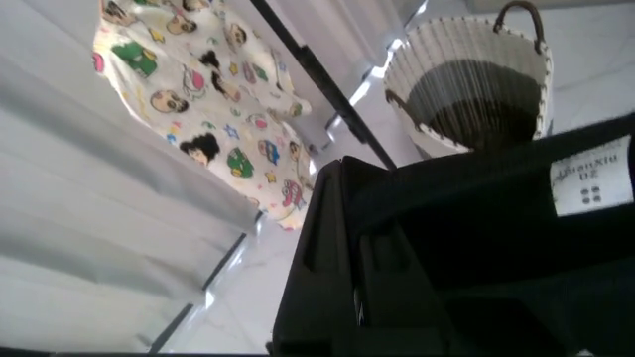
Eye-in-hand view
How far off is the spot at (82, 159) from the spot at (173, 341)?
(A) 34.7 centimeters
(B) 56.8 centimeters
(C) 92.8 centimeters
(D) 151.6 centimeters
(C)
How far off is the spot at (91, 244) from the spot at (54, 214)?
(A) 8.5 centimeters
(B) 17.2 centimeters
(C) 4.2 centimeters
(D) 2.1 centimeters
(B)
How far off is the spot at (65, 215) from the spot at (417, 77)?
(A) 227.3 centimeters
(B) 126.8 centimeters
(B)
